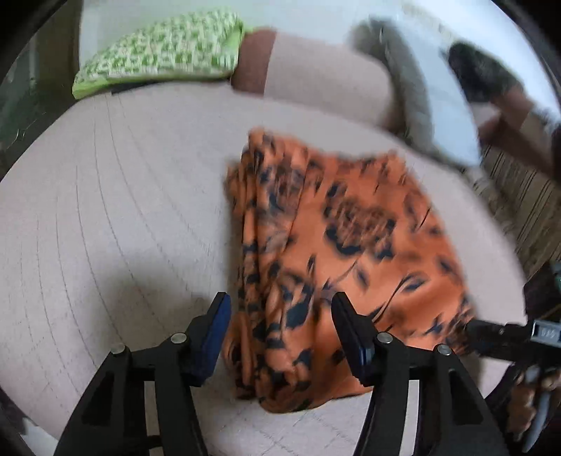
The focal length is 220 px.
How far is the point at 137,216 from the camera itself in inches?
7.43

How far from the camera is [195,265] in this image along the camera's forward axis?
0.580 feet

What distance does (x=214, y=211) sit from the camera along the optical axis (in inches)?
8.53

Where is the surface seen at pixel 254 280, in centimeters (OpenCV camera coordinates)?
(-1.7, 2.6, 14.4)

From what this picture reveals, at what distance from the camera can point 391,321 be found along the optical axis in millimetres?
130

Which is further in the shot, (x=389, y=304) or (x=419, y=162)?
(x=419, y=162)

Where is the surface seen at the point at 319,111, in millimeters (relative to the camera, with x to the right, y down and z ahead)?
(109, -351, 499)

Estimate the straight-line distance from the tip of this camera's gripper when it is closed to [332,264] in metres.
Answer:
0.042

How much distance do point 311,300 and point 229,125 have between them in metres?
0.341

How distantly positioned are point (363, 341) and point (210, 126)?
38.0cm

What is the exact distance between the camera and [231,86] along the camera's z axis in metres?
0.465

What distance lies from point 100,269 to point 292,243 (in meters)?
0.172

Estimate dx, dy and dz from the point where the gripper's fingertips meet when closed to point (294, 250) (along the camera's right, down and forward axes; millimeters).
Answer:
(10, -29, 12)

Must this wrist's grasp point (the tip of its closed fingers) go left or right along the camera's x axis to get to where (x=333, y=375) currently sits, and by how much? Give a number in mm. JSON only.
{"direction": "right", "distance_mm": 30}

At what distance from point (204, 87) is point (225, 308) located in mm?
587

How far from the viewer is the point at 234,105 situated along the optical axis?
40.3 cm

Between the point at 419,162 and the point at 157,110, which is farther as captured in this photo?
the point at 419,162

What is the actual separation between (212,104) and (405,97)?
50.9 centimetres

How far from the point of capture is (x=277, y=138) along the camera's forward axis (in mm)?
211

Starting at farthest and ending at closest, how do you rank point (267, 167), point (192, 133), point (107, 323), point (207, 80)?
point (207, 80) > point (192, 133) > point (267, 167) > point (107, 323)

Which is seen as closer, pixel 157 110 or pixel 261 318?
pixel 261 318

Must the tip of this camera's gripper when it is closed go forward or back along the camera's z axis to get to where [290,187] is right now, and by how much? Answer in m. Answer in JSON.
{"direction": "forward", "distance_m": 0.053}

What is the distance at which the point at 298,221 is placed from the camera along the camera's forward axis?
162 mm

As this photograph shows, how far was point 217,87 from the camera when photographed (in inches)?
18.26

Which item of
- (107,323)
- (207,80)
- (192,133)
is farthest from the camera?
(207,80)

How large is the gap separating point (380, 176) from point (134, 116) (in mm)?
445

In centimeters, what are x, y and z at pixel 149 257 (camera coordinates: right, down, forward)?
(-11.5, 1.4, 16.8)
